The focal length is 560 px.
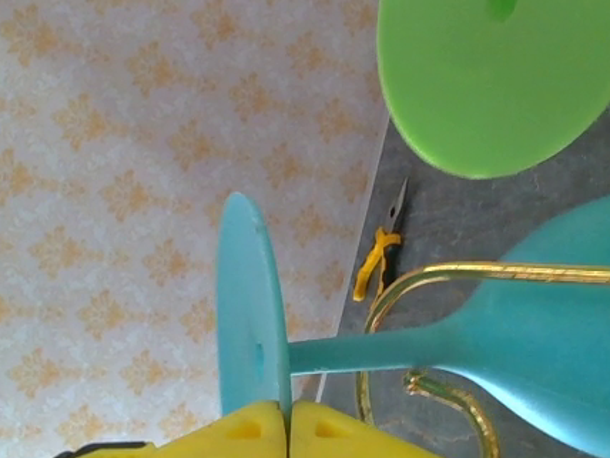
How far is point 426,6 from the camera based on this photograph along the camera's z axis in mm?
138

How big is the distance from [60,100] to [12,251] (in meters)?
0.17

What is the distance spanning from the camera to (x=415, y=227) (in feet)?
2.06

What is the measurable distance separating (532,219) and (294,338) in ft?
1.30

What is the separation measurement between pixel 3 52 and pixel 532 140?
0.56 meters

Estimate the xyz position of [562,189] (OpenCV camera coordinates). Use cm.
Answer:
(22.1, -3.4, 48.1)

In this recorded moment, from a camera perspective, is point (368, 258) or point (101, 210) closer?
point (101, 210)

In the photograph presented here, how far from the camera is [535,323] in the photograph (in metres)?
0.13

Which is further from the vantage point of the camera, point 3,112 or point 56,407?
point 56,407

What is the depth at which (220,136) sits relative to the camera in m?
0.66

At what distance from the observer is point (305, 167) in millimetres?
734

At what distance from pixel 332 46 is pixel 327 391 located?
44.7 centimetres

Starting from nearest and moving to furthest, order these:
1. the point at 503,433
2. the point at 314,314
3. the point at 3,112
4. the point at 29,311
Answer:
the point at 503,433 < the point at 3,112 < the point at 29,311 < the point at 314,314

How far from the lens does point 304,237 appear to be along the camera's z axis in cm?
75.8

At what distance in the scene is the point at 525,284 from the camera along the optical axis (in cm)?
13.8

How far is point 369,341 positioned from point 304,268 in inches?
25.19

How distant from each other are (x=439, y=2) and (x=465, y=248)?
17.80 inches

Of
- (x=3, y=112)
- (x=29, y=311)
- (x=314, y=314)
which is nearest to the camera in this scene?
(x=3, y=112)

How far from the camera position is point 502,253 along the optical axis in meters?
0.52

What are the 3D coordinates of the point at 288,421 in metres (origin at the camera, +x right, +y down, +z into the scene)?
(-0.003, 0.029, 0.084)

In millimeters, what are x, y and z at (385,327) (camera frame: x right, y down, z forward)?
(92, 113, 645)

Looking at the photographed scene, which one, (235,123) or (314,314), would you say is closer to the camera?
(235,123)

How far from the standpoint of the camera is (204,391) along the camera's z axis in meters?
0.73
